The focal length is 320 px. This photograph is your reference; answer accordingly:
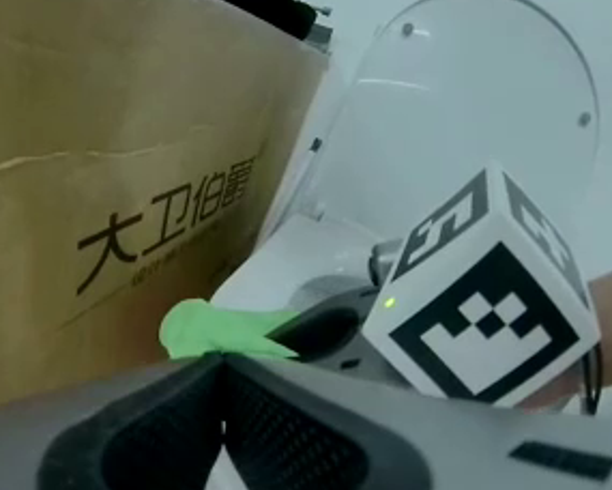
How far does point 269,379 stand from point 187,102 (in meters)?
0.251

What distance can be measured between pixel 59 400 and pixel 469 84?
510mm

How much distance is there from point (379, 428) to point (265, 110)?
453mm

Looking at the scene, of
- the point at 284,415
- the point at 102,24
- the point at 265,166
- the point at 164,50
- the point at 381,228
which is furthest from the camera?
the point at 265,166

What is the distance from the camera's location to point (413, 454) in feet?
0.196

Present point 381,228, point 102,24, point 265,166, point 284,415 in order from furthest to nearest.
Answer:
point 265,166 > point 381,228 > point 102,24 > point 284,415

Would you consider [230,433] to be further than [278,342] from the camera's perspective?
No

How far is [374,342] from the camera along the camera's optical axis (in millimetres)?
126

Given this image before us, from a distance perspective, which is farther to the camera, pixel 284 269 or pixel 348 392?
pixel 284 269

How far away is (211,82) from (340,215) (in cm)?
29.3

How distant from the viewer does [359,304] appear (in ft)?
0.709

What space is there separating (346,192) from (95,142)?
0.373m

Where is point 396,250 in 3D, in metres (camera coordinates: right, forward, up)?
(0.049, 0.181, -0.003)

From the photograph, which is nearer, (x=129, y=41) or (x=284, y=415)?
(x=284, y=415)

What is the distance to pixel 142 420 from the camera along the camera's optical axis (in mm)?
65

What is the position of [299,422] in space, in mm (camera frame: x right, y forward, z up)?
(0, 78, -43)

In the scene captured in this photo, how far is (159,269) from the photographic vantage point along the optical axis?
0.376m

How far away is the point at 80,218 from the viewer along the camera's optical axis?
202 mm

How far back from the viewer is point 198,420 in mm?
91

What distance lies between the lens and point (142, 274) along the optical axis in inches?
13.30

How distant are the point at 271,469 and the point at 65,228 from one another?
0.209m

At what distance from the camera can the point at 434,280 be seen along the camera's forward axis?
11.5 centimetres

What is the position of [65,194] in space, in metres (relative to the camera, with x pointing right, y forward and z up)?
(-0.160, 0.177, 0.030)
